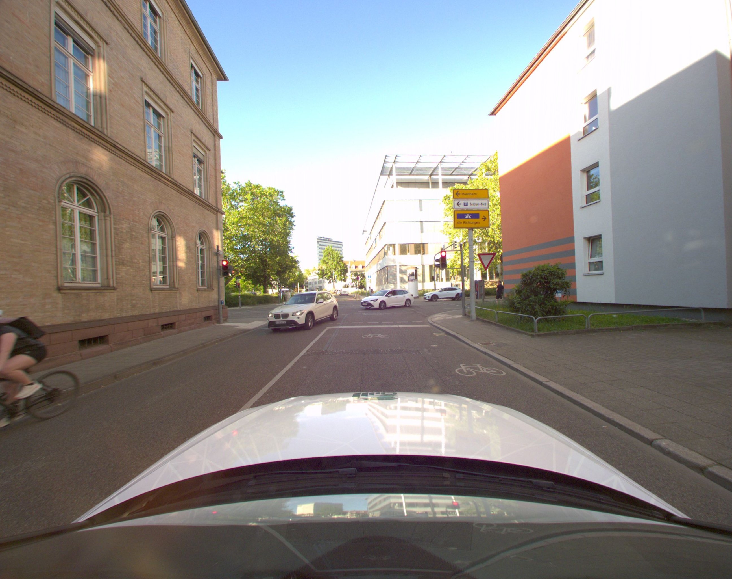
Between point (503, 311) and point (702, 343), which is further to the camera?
point (503, 311)

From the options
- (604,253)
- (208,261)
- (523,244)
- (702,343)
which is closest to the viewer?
(702,343)

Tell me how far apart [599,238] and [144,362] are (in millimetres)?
15910

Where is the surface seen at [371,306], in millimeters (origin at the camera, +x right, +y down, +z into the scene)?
(26, 1290, 19464)

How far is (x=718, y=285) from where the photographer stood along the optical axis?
24.1 feet

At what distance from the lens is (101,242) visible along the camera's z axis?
25.4 ft

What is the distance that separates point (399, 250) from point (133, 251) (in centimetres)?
4099

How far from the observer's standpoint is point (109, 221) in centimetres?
780

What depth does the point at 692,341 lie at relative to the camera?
5.91 metres

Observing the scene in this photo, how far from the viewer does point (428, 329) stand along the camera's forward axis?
10.5 meters

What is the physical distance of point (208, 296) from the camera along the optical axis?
13451 millimetres

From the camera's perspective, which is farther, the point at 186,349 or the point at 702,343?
the point at 186,349

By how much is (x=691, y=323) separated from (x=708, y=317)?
85cm

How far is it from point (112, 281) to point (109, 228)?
4.91ft

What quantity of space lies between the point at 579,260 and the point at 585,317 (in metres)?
5.20

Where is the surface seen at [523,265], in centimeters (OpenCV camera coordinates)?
(848, -123, 1522)

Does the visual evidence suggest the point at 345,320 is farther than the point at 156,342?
Yes

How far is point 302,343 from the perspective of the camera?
8.10 m

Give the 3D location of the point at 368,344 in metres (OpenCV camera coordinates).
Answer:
(-0.06, 1.56, 7.67)

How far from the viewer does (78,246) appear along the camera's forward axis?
7.10 metres

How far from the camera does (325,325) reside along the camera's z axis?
1186cm

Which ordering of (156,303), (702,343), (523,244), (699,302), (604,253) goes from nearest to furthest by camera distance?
(702,343), (699,302), (156,303), (604,253), (523,244)

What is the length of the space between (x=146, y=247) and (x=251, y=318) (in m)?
8.69
